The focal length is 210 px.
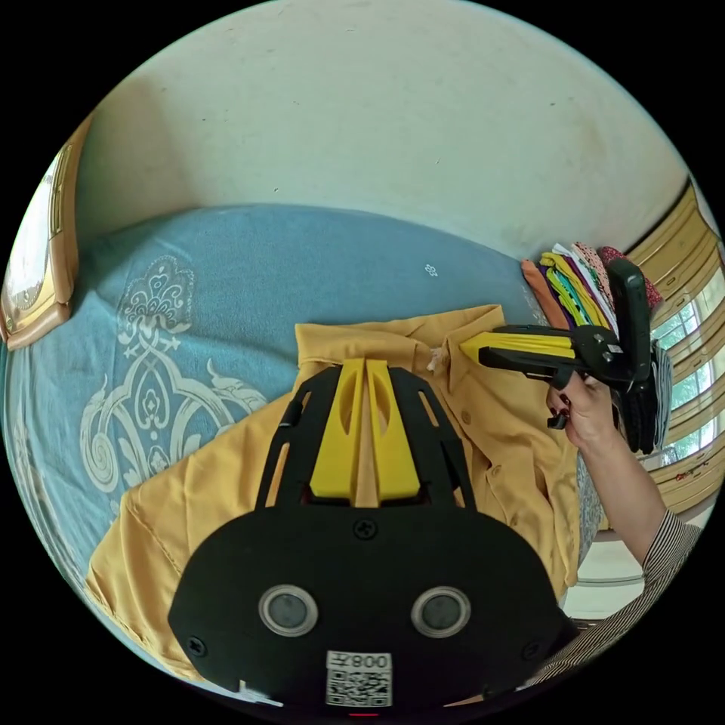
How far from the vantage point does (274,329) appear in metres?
0.21

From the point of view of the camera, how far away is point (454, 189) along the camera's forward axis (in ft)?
1.07

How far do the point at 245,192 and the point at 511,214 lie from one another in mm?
617

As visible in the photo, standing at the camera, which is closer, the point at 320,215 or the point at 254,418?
the point at 254,418

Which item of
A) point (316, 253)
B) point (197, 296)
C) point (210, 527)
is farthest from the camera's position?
point (316, 253)

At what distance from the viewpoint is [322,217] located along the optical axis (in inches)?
11.84

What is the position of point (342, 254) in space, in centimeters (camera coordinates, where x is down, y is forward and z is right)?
(-16.4, 28.0, -3.0)

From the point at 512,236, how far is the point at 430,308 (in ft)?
1.60

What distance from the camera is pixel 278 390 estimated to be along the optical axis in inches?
7.67

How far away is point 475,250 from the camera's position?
0.45m

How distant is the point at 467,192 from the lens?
0.33 m

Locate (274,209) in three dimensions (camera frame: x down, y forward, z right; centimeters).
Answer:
(-26.5, 27.7, -14.8)

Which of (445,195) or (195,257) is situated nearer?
(195,257)

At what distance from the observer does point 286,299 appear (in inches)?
9.01

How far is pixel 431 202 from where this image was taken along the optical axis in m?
0.35

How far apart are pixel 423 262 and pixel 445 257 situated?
79mm

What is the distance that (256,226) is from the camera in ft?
0.83

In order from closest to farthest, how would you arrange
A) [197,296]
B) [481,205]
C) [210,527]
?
[210,527] < [197,296] < [481,205]

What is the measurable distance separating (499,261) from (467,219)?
16.7cm

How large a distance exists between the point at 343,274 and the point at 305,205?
0.19 metres

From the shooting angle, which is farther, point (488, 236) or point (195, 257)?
point (488, 236)

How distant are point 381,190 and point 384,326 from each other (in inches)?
11.42

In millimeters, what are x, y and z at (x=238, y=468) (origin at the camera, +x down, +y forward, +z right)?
(85, 151, -107)
